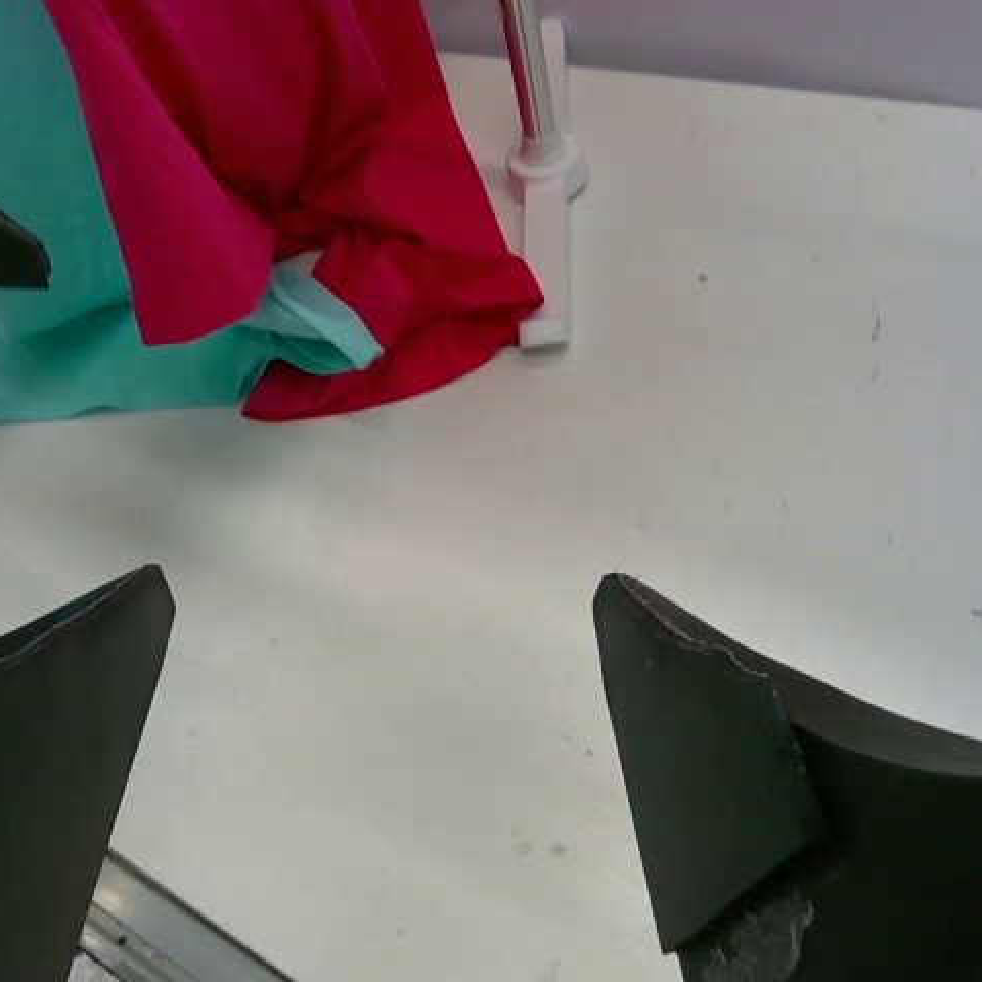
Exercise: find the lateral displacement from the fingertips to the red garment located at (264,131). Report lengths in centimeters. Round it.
left 9 centimeters

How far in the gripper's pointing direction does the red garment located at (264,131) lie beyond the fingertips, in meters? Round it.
about 0.41 meters

